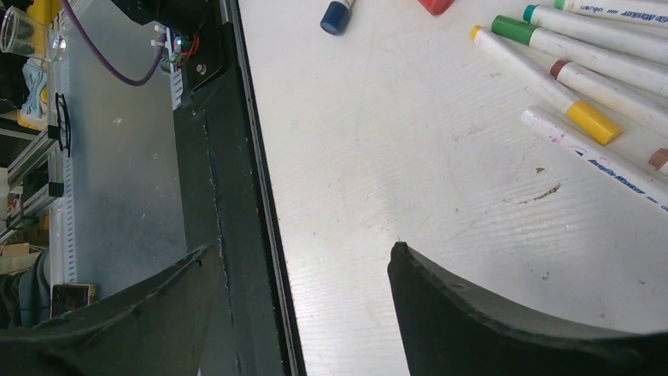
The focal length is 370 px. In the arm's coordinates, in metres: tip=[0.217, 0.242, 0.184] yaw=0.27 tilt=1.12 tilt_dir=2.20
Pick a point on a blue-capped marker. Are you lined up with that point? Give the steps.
Blue-capped marker: at (334, 20)
Where the gripper would land if lowered straight down: (435, 252)
Gap right in the image ≈ -0.078 m
Gap up in the image ≈ 0.214 m
Image right, in the arm's axes = (cos(yaw), sin(yaw)) = (cos(0.27), sin(0.27)) = (0.964, 0.267)
Image up, in the arm's axes = (-sin(yaw), cos(yaw)) = (-0.267, 0.964)
Move = gap right · image right + gap up · image up = -0.078 · (0.964, 0.267) + 0.214 · (-0.267, 0.964) = (-0.132, 0.185) m
Target = tip + move = (0.217, 0.242) + (-0.132, 0.185) = (0.085, 0.427) m
Length of the move = √((-0.132)² + 0.185²) = 0.227 m
Lined up (within 0.02 m)? 0.227 ≥ 0.02, so no
